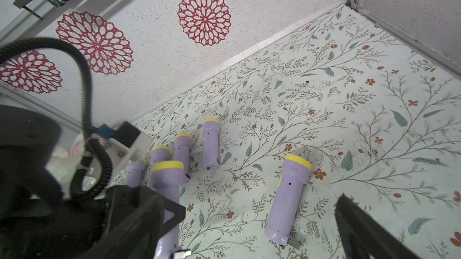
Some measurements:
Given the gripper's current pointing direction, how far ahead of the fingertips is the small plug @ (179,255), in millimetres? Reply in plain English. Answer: Along where the gripper points, the separation between its tips and the small plug @ (179,255) is 68 millimetres.
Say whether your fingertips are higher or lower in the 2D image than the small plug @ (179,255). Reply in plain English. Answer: In the 2D image, the fingertips appear higher than the small plug @ (179,255).
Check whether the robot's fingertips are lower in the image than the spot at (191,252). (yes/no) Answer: No.
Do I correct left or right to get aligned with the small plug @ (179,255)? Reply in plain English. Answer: To reach the small plug @ (179,255), the hand has to go left.
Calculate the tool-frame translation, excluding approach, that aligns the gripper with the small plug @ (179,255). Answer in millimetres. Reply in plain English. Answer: Aligning the claw with the small plug @ (179,255) in the gripper's own frame takes 98 millimetres left and 190 millimetres down.
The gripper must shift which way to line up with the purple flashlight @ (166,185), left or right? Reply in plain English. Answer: In this image, the purple flashlight @ (166,185) sits on the gripper's left.
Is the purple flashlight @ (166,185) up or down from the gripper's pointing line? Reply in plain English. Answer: In gripper coordinates, pointing straight at the purple flashlight @ (166,185) requires the gripper to move down.
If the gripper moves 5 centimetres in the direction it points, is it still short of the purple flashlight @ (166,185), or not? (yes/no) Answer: Yes.
